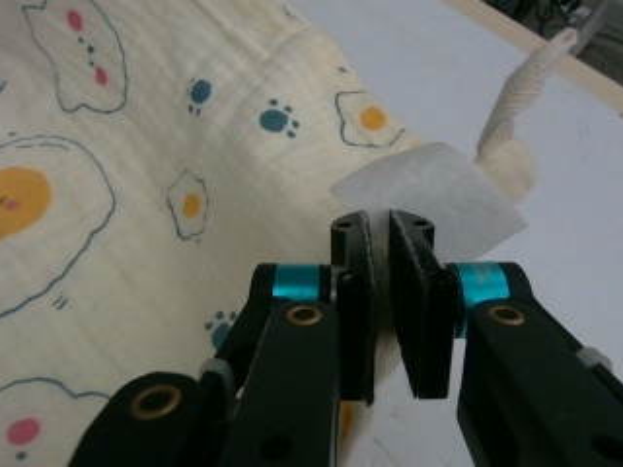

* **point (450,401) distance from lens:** 0.154 m
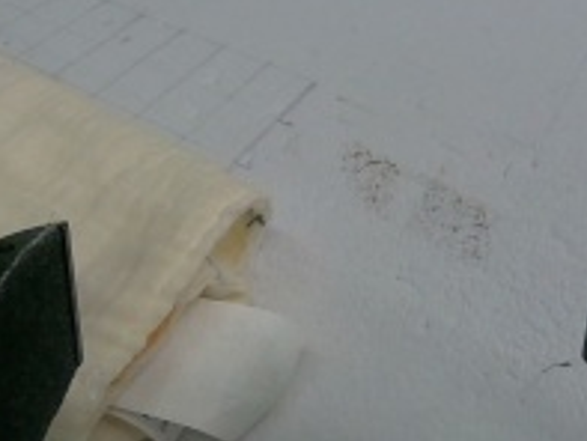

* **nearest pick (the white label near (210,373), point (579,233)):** the white label near (210,373)
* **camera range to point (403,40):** 0.245 m
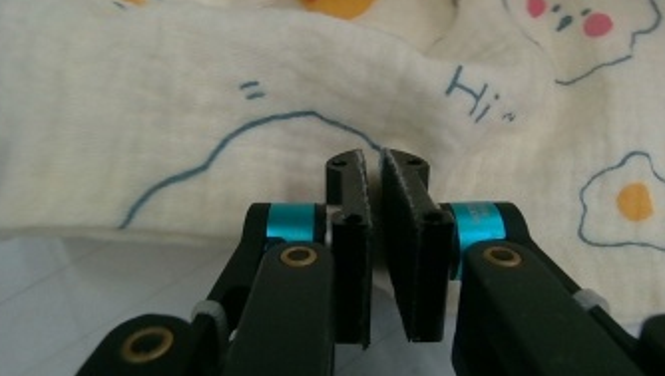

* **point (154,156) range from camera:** 0.091 m
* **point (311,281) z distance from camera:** 0.062 m
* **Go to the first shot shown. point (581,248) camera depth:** 0.201 m
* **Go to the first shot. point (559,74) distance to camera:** 0.283 m
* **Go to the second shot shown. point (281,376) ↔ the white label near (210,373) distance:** 0.017 m
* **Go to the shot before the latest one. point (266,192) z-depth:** 0.189 m
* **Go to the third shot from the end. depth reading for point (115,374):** 0.148 m
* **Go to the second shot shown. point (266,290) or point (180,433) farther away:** point (266,290)
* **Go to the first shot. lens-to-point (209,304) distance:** 0.165 m
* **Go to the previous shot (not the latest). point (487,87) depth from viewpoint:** 0.227 m
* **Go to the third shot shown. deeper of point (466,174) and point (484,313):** point (466,174)
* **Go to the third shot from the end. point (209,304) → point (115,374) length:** 0.039 m
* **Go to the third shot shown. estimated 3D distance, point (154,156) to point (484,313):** 0.070 m
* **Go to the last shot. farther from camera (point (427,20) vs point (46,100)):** point (427,20)
